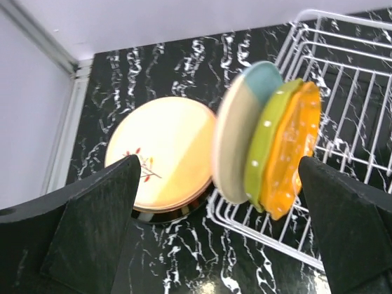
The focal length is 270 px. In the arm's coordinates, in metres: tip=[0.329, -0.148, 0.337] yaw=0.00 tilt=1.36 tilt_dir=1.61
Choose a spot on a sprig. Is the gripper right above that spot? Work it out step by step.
Sprig: at (151, 160)
Spot straight below the gripper: (253, 237)
Error right in the image ≈ -0.167 m
Error up in the image ≈ 0.116 m
Image right, in the arm's axes = (cos(yaw), sin(yaw)) = (cos(0.00), sin(0.00)) = (1.000, 0.000)
Image up, in the arm's axes = (-sin(yaw), cos(yaw)) = (0.000, 1.000)
Move = error right * image right + error up * image up = -0.167 * (1.000, 0.000) + 0.116 * (0.000, 1.000) = (-0.167, 0.116) m
New position = tip + move = (0.329, -0.148) + (-0.167, 0.116) = (0.162, -0.032) m
Distance to move = sqrt((-0.167)^2 + 0.116^2) = 0.203 m
Lined up (within 0.02 m)? 0.203 >= 0.02, so no
